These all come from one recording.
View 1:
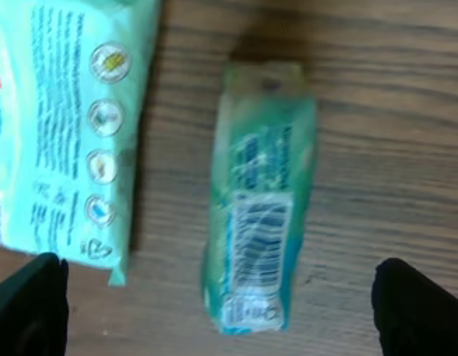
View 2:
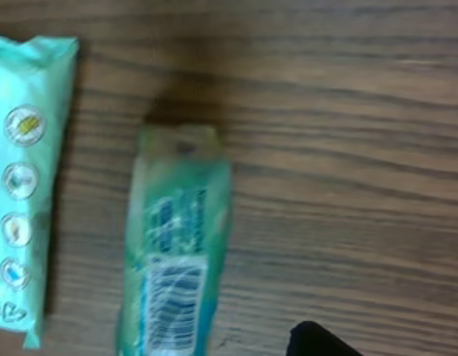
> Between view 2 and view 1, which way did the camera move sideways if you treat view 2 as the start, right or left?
Left
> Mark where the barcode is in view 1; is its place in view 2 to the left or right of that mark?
Left
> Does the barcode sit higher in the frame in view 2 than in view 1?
No
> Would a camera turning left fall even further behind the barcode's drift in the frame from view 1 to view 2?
No
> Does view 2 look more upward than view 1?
Yes
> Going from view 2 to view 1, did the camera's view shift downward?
Yes
